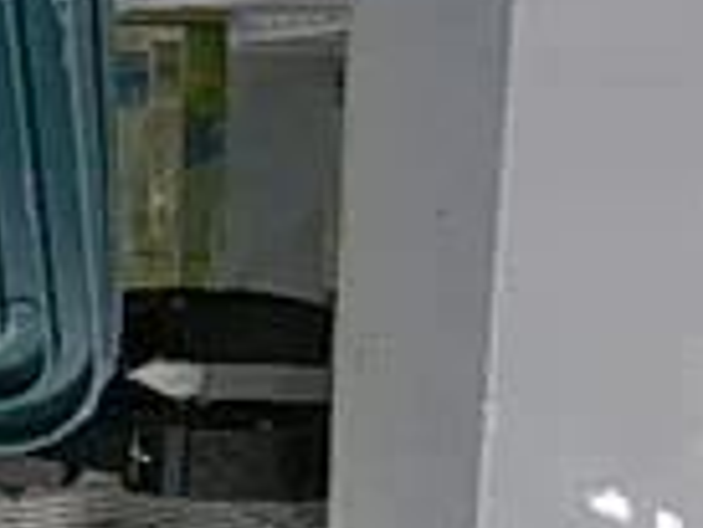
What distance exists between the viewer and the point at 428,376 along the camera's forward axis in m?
0.20

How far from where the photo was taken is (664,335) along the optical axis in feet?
0.69

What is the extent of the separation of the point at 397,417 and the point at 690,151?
0.222ft

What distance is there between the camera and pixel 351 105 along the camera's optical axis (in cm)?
20.7

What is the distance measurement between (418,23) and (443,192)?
2.9cm

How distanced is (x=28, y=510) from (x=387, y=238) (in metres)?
0.52

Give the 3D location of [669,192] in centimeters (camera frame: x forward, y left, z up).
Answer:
(20.7, -5.3, 1.2)

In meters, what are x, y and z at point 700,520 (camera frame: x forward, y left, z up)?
(0.222, -0.064, -0.049)

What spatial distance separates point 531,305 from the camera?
19.4 cm

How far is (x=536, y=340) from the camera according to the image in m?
0.20

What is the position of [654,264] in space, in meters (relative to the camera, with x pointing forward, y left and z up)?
(0.207, -0.051, -0.001)

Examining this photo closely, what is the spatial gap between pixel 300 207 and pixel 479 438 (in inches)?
23.25

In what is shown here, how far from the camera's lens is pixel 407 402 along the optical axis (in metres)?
0.20

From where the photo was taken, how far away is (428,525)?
0.656 ft

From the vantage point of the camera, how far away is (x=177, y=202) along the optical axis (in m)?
0.52

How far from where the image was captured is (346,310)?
0.21 meters
